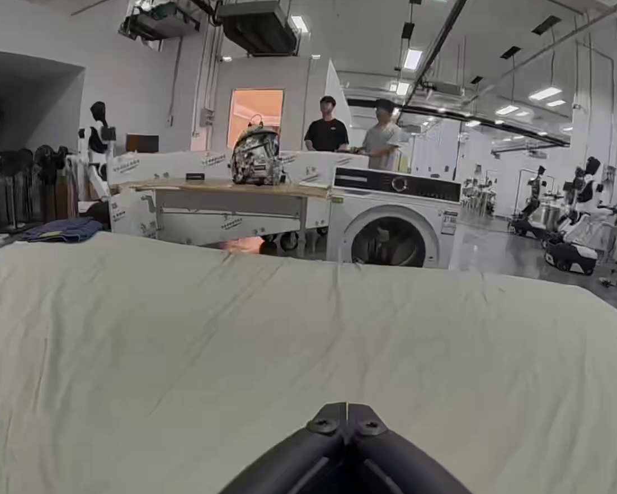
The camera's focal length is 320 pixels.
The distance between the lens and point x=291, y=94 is 593 cm.
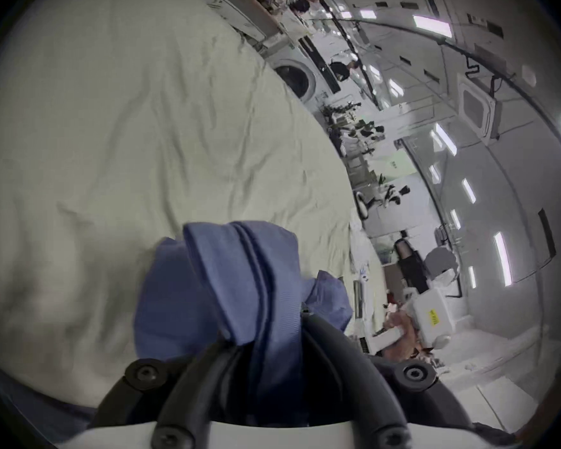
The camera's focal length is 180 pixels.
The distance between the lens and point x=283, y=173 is 42 cm.
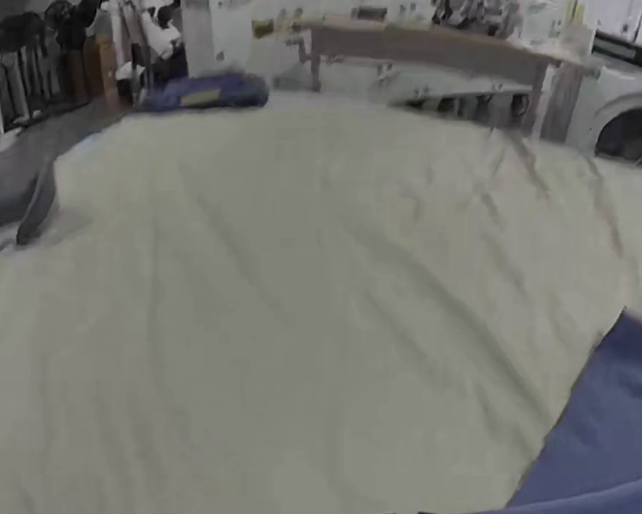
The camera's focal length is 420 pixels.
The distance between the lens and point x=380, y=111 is 85 cm.
